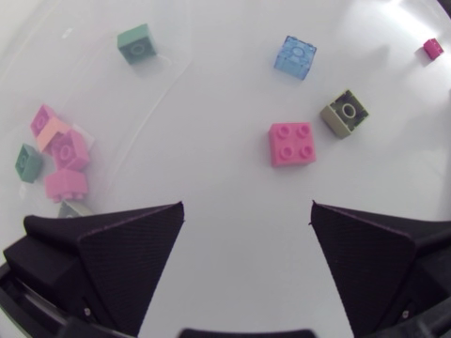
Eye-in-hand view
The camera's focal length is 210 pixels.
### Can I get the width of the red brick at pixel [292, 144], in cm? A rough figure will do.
Roughly 3 cm.

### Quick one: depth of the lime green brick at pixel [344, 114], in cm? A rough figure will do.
It's roughly 16 cm from the lens.

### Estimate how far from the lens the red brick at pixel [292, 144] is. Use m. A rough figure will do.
About 0.16 m.

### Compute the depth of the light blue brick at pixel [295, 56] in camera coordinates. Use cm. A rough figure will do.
The depth is 18 cm.

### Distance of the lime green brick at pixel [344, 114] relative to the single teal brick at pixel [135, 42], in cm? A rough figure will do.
Best guess: 20 cm.

